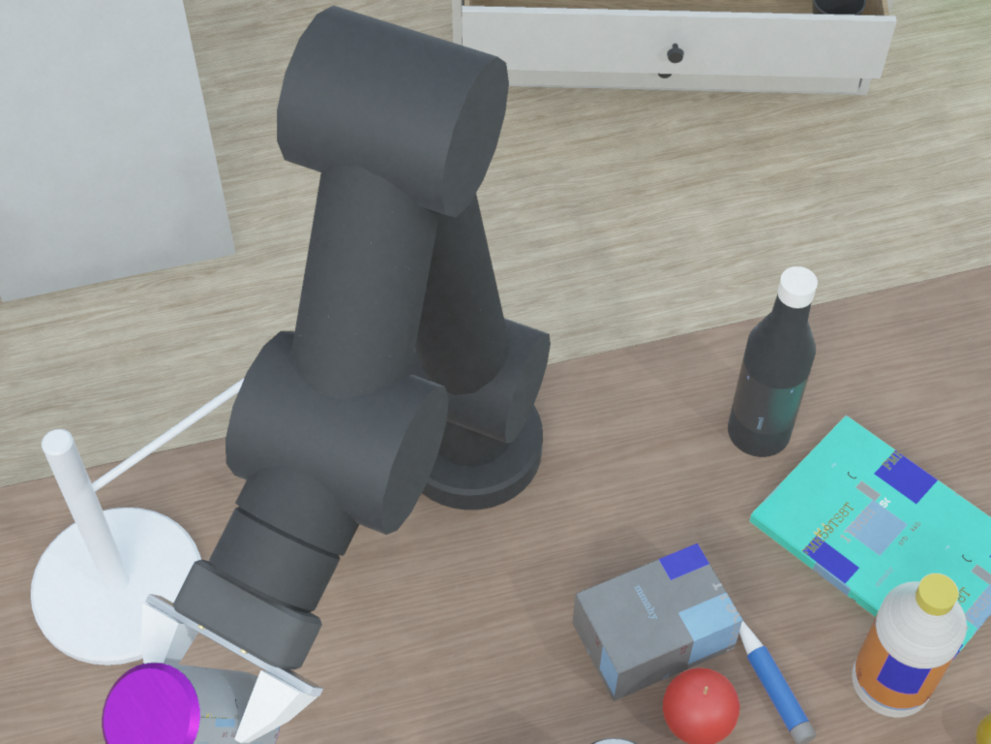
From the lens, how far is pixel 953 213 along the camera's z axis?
8.599 ft

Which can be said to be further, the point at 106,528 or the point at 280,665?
the point at 106,528

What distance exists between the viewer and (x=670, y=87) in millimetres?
2755

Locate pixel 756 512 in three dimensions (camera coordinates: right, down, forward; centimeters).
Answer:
(23.6, 12.7, 142.9)

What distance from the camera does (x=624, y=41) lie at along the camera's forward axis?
99.17 inches

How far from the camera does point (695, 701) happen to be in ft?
4.202

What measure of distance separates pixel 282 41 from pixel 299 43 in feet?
6.458

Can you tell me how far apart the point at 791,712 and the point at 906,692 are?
9.6 cm

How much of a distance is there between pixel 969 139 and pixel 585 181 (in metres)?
0.671

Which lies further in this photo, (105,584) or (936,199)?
(936,199)

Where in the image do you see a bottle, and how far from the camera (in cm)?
(910, 646), 123.6 cm

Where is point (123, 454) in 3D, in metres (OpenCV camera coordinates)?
(-0.554, 0.123, 2.352)

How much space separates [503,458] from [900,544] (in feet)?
1.192

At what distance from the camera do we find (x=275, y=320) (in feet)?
8.176

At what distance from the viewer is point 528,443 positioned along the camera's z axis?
4.738 feet

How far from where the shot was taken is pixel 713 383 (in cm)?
152.4

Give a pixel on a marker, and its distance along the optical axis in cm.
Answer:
(777, 688), 132.9 cm

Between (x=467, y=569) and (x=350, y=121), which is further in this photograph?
(x=467, y=569)

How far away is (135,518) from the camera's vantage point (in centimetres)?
142.2
